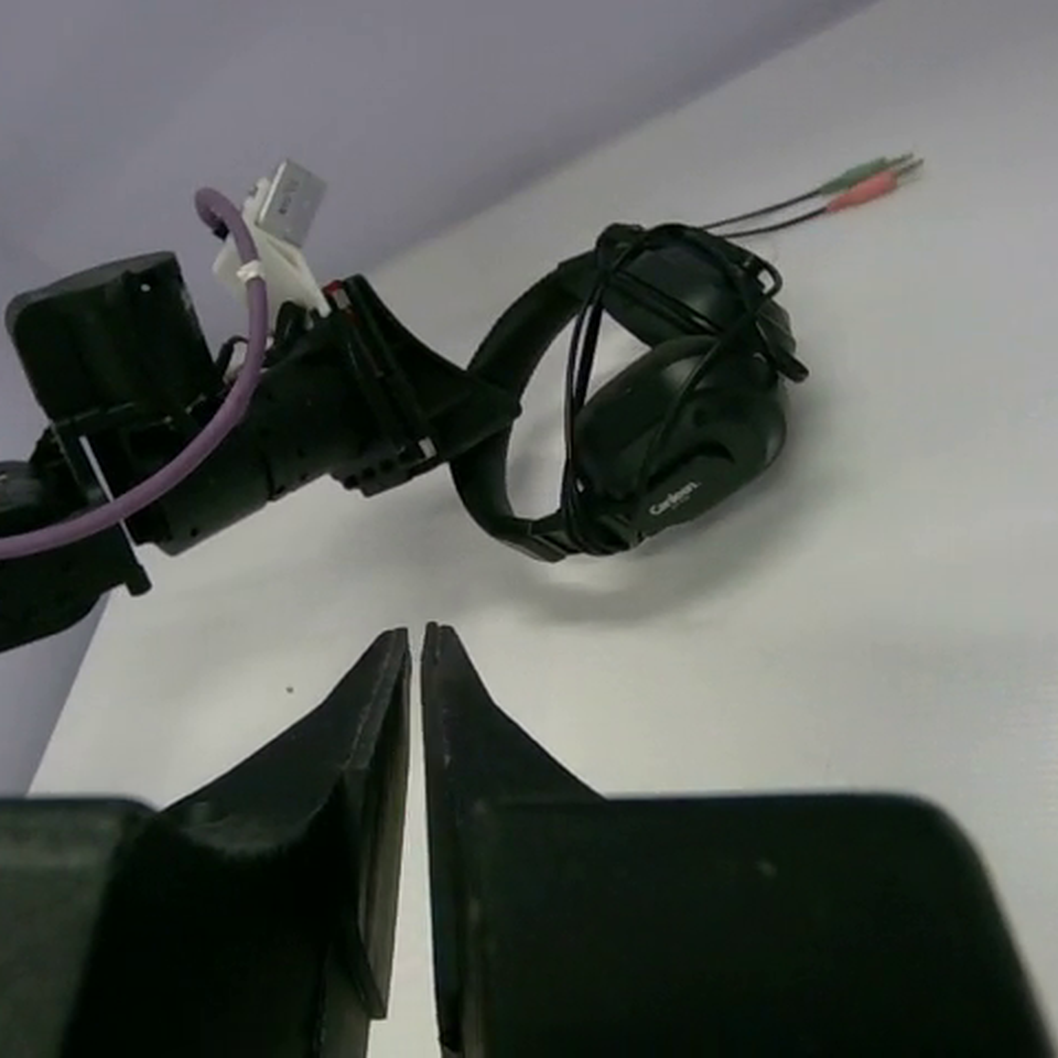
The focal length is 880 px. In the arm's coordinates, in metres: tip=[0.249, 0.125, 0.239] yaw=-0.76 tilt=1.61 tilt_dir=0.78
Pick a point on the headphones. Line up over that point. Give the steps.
Headphones: pixel (686, 424)
Spot straight below the gripper: (887, 951)
Error right in the picture ≈ 0.011 m (measured in the arm's xy plane; from this camera angle, the point appears left of the landing spot)
Error up in the picture ≈ 0.174 m
Picture right, in the arm's axes = (cos(yaw), sin(yaw)) = (cos(-0.76), sin(-0.76)) = (0.725, -0.689)
Picture up, in the arm's axes = (-sin(yaw), cos(yaw)) = (0.689, 0.725)
Move = error right · picture right + error up · picture up = 0.011 · (0.725, -0.689) + 0.174 · (0.689, 0.725) = (0.128, 0.119) m
New position = tip + move = (0.249, 0.125) + (0.128, 0.119) = (0.377, 0.244) m
Length of the move = √(0.128² + 0.119²) = 0.175 m
Lined up before moving (within 0.02 m)? 0.175 ≥ 0.02, so no
